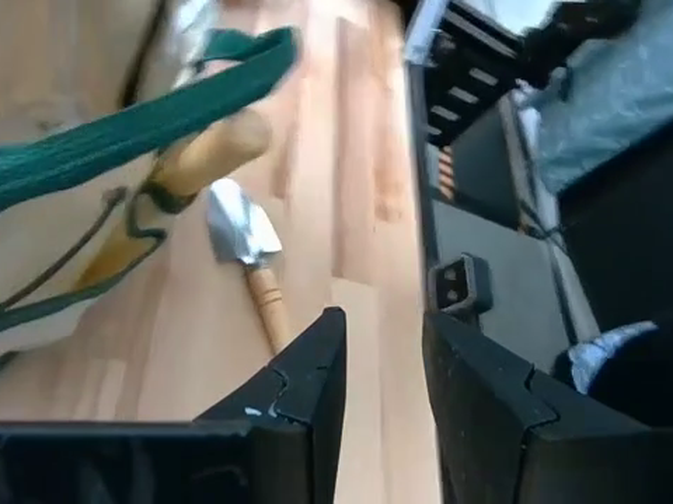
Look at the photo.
distance from fingertips to the wooden handle @ (x=261, y=277), in millimetres? Just the number. 233
